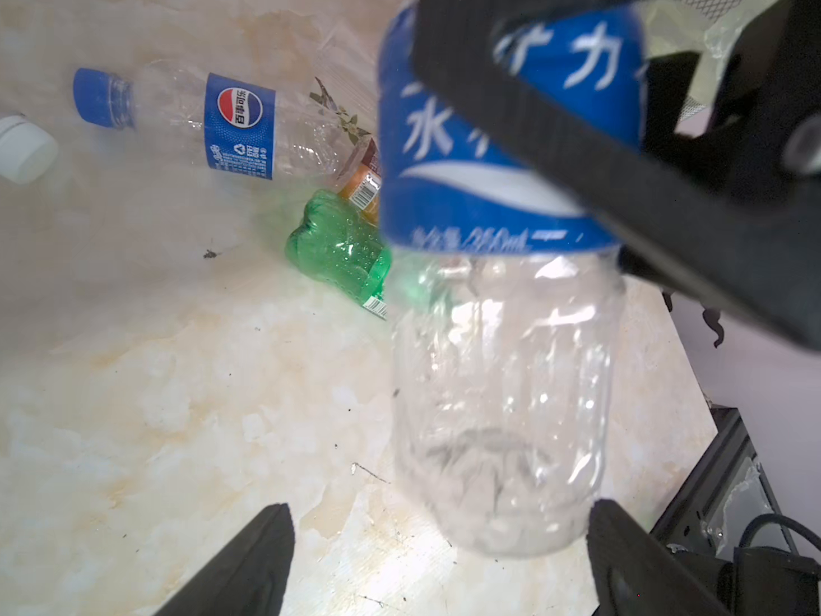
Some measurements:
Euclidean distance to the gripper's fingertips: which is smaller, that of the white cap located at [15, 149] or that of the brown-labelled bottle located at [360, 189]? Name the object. brown-labelled bottle
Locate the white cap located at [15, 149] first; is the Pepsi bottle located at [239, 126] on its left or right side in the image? right
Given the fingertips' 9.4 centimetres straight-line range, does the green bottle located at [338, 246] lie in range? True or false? False
